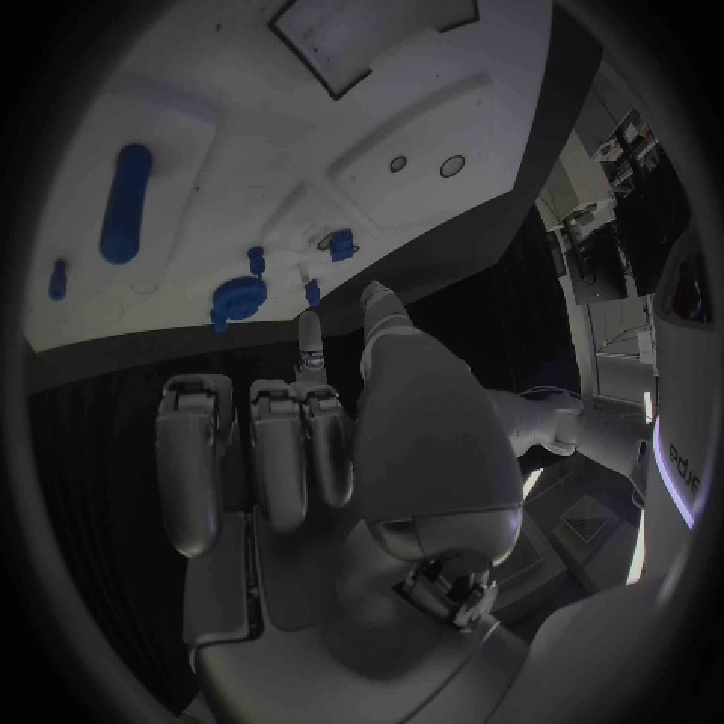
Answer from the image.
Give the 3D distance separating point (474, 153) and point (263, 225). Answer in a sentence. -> Going straight from point (474, 153) to point (263, 225) covers 17.2 cm.
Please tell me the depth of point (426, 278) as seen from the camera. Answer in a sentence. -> From the lens, point (426, 278) is about 45.4 cm away.
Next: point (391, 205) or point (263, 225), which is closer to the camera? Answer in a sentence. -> In the comparison between point (391, 205) and point (263, 225), the closer to the camera is point (263, 225).
